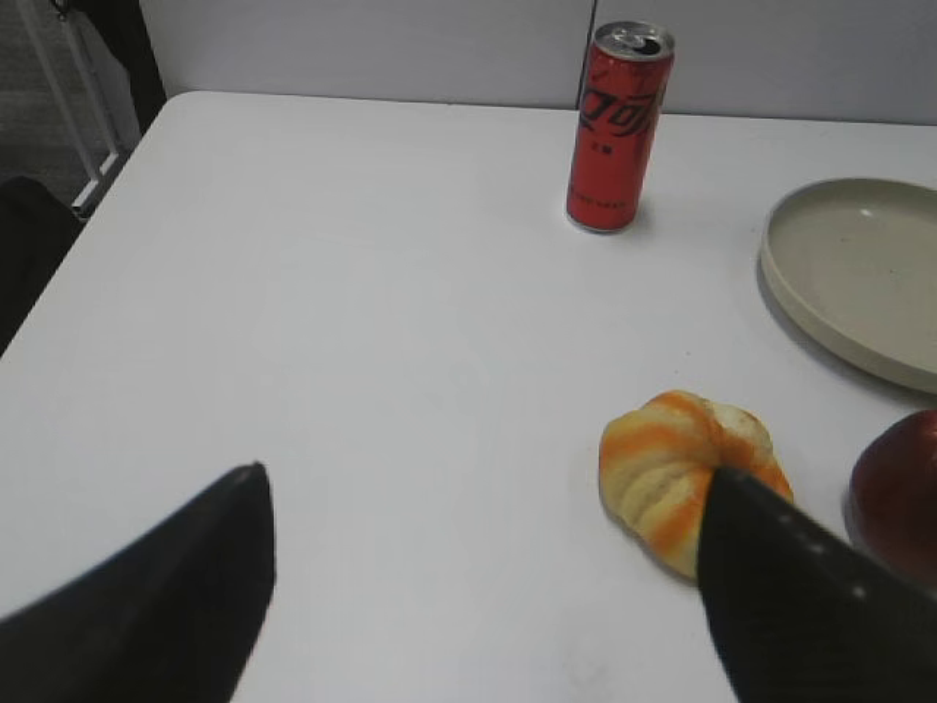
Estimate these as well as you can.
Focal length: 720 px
The gap from the gripper tips to the dark red apple-like fruit is around 11in.
Measured sideways from the fingers, the position of the croissant is 4in right.
Looking through the camera, the croissant is about 12in away.
